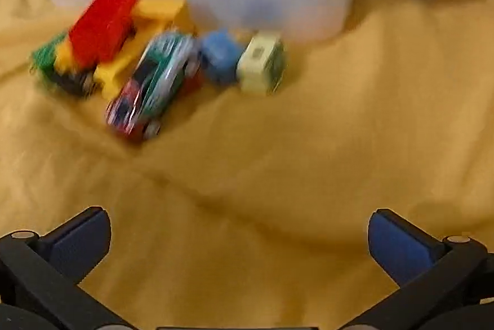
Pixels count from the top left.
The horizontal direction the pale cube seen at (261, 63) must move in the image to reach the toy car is left.
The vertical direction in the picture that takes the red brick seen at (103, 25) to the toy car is down.
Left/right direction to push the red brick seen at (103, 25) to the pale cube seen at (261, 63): right.
